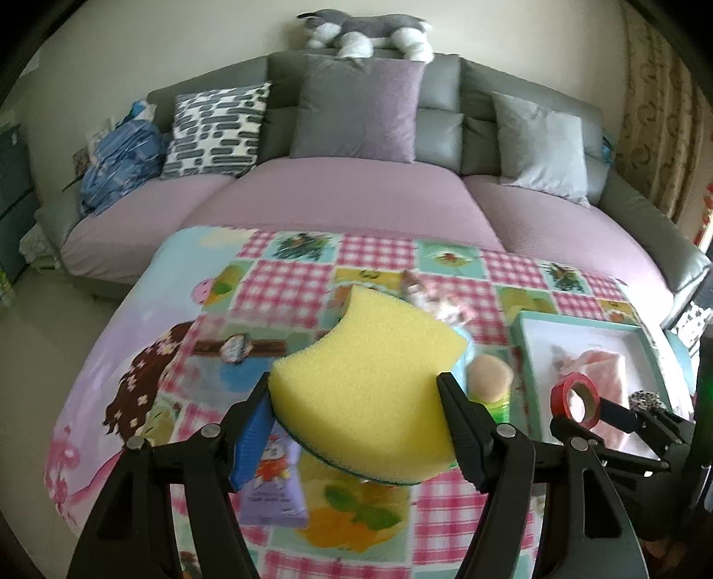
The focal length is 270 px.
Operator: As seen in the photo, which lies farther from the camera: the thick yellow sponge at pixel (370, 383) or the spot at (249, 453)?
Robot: the thick yellow sponge at pixel (370, 383)
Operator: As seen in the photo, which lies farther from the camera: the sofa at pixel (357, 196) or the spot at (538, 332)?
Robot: the sofa at pixel (357, 196)
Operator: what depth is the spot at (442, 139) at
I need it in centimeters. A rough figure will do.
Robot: about 84 cm
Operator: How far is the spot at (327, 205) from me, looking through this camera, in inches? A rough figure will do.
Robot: about 23 in
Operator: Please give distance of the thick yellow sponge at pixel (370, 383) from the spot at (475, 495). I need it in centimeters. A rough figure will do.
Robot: about 21 cm
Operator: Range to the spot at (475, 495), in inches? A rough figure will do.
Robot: about 8 in
